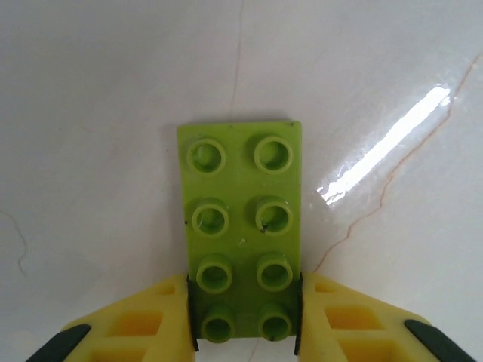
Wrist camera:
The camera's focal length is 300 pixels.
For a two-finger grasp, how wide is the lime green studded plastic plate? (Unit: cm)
3.1 centimetres
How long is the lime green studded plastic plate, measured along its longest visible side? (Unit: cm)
6.1 centimetres
